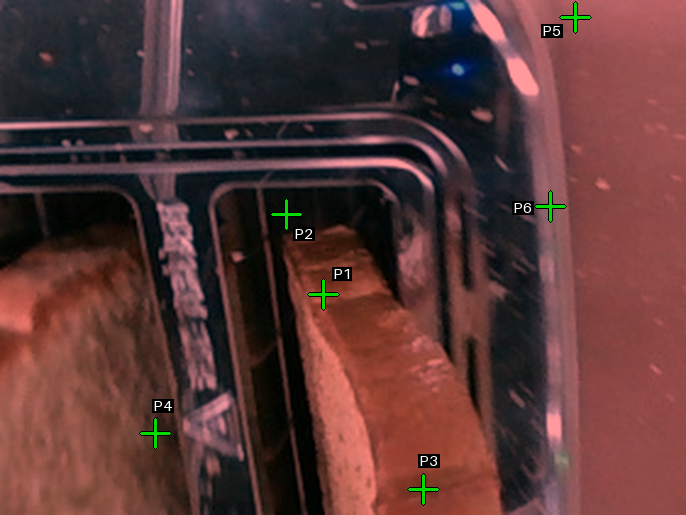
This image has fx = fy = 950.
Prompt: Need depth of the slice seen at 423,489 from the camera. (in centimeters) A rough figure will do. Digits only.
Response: 12

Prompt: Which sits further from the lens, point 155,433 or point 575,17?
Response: point 575,17

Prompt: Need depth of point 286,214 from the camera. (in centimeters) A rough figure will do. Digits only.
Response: 21

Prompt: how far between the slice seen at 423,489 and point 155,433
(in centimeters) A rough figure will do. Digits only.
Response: 11

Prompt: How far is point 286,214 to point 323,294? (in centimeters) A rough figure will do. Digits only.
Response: 3

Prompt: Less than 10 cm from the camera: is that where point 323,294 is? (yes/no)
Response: no

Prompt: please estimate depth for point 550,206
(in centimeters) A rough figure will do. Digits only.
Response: 18

